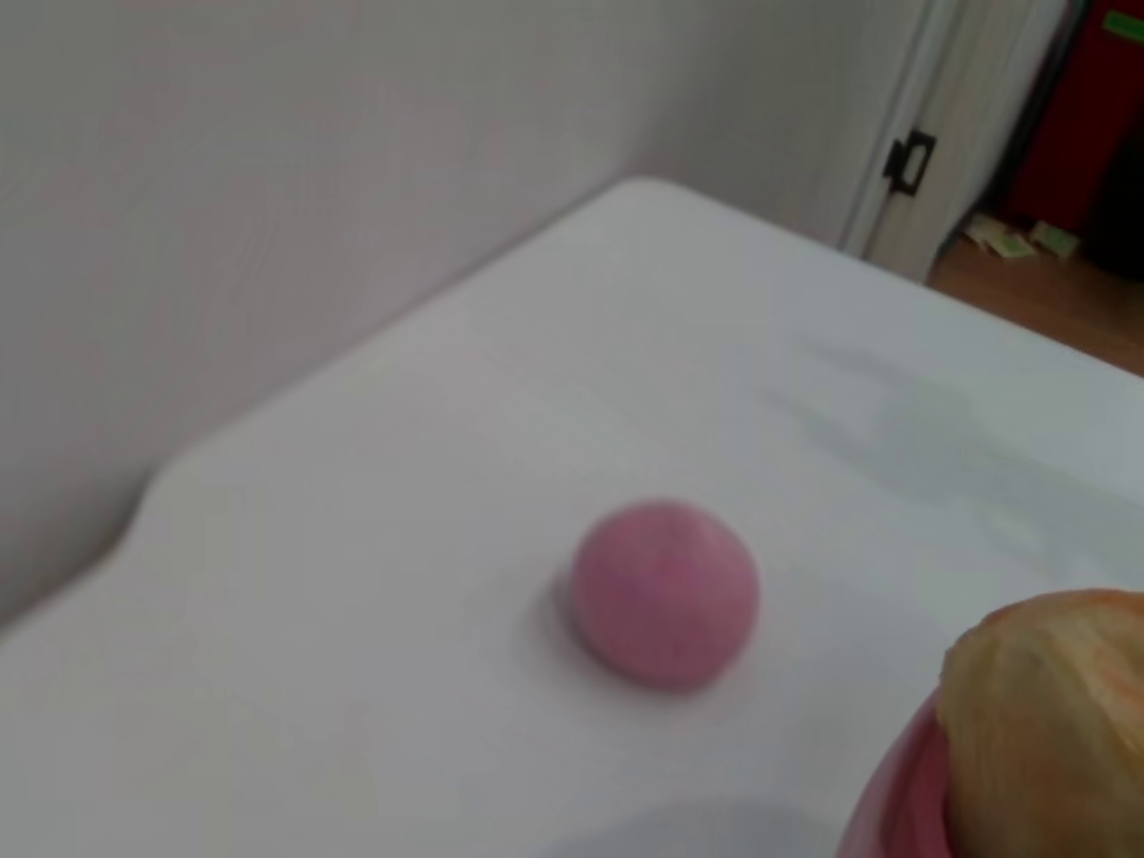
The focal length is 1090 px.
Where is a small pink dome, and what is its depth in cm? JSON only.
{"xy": [665, 590], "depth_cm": 35.5}
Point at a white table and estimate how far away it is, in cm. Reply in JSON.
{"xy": [358, 590], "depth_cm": 38.8}
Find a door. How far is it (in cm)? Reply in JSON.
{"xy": [975, 106], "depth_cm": 202.3}
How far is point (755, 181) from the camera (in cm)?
92.2
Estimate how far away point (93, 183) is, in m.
0.339
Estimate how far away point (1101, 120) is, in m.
2.279
